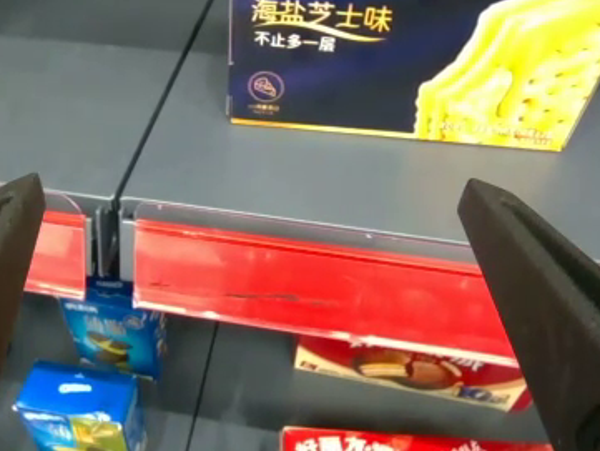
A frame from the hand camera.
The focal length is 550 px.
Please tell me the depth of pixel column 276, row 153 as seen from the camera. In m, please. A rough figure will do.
0.27 meters
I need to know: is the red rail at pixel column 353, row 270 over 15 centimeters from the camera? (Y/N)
Y
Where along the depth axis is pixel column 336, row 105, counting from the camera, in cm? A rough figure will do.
27 centimeters
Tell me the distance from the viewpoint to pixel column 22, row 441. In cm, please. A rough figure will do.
49 centimeters
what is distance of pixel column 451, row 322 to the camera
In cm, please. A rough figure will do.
24 centimeters
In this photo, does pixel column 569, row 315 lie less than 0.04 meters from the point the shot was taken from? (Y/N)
N
